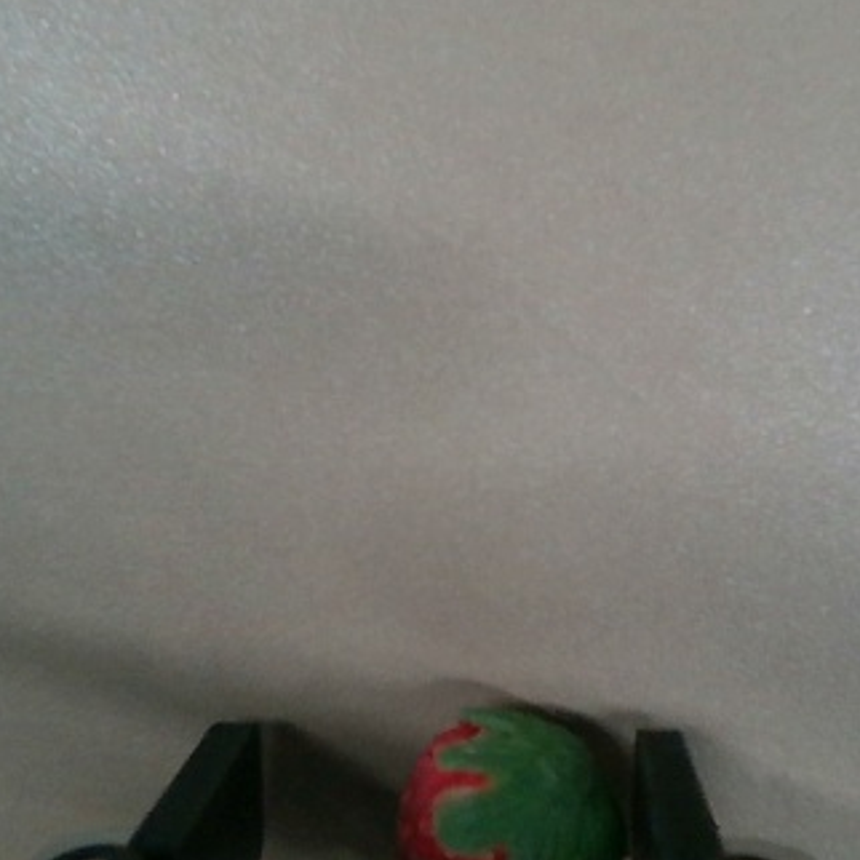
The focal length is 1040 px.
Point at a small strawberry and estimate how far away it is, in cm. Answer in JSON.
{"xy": [511, 839], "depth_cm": 13.2}
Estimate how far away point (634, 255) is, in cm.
14.8
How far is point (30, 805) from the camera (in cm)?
15.5
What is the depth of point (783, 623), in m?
0.152
